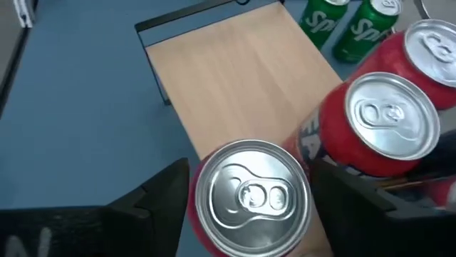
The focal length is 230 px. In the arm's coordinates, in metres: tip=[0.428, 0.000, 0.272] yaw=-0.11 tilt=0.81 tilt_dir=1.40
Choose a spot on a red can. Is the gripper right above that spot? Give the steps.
Red can: pixel (251, 196)
Spot straight below the gripper: (252, 168)
Error right in the picture: about -0.002 m
Error up in the picture: about -0.014 m
Picture right, in the arm's axes = (cos(yaw), sin(yaw)) = (cos(-0.11), sin(-0.11)) = (0.994, -0.110)
Picture up, in the arm's axes = (-sin(yaw), cos(yaw)) = (0.110, 0.994)
Move = error right * picture right + error up * picture up = -0.002 * (0.994, -0.110) + (-0.014) * (0.110, 0.994) = (-0.004, -0.014) m
New position = tip + move = (0.428, 0.000) + (-0.004, -0.014) = (0.424, -0.014) m
Distance to move = sqrt((-0.004)^2 + (-0.014)^2) = 0.015 m
Lined up (within 0.02 m)? 0.015 < 0.02, so yes
